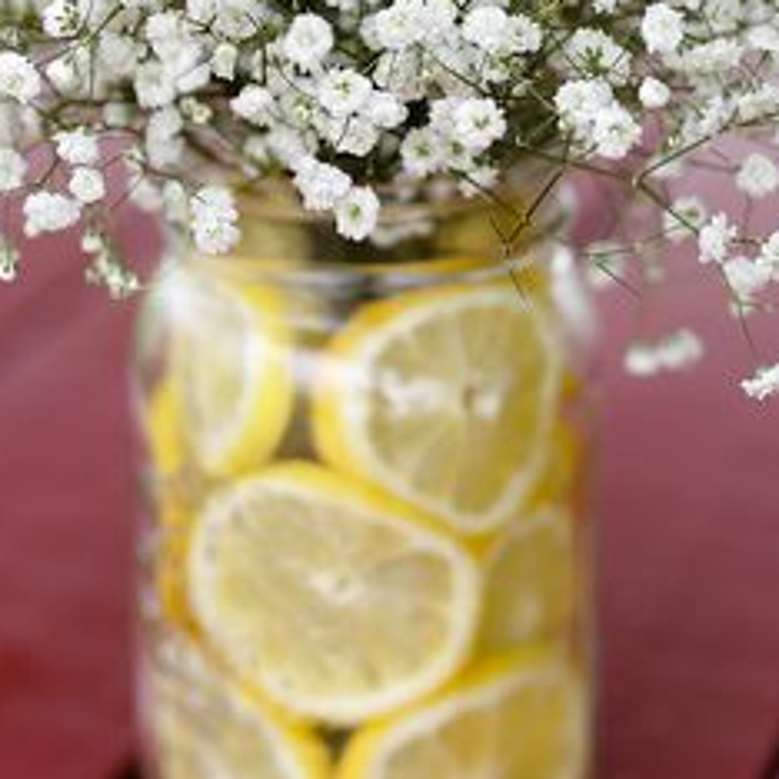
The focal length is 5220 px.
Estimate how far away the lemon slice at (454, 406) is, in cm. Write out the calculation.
Endpoints: (312, 400), (564, 400)
Real size: about 4.9 cm
Size in pixels = 564 - 312 = 252 px
Depth = focal length * real size / size in pixels = 5220 * 4.9 / 252 = 101.5 cm
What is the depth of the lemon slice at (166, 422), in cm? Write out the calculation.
Endpoints: (155, 386), (170, 478)
Real size: about 1.9 cm
Size in pixels = sqrt((170 - 155)^2 + (478 - 386)^2) = 93 px
Depth = focal length * real size / size in pixels = 5220 * 1.9 / 93 = 106.6 cm
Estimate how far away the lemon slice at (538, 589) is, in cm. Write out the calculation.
Endpoints: (539, 507), (531, 647)
Real size: about 2.8 cm
Size in pixels = sqrt((539 - 531)^2 + (647 - 507)^2) = 140 px
Depth = focal length * real size / size in pixels = 5220 * 2.8 / 140 = 104.4 cm
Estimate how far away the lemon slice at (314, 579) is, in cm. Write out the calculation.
Endpoints: (186, 596), (482, 596)
Real size: about 5.9 cm
Size in pixels = 482 - 186 = 296 px
Depth = focal length * real size / size in pixels = 5220 * 5.9 / 296 = 104.0 cm
